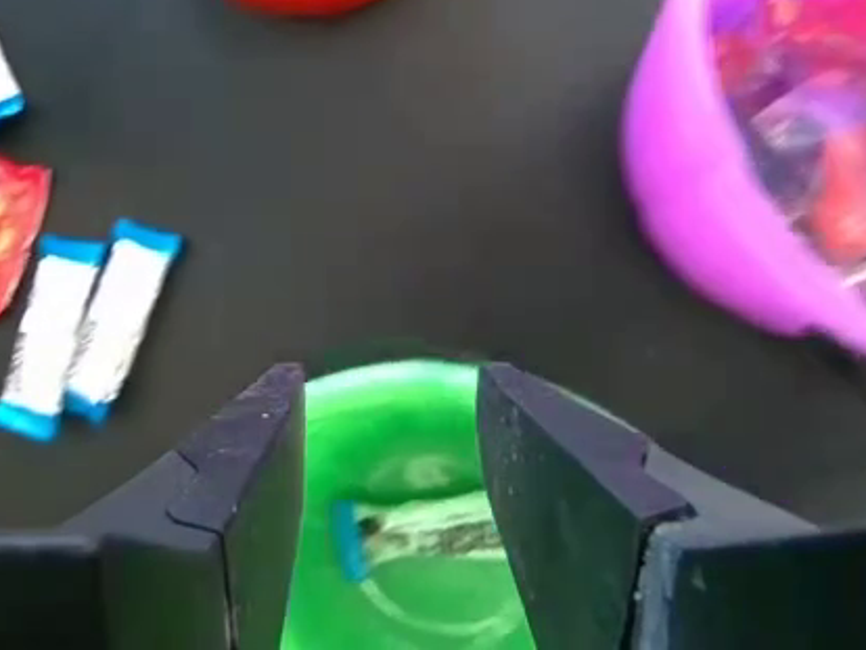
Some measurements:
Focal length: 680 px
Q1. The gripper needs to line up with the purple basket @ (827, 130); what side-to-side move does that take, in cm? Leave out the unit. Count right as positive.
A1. +15.9

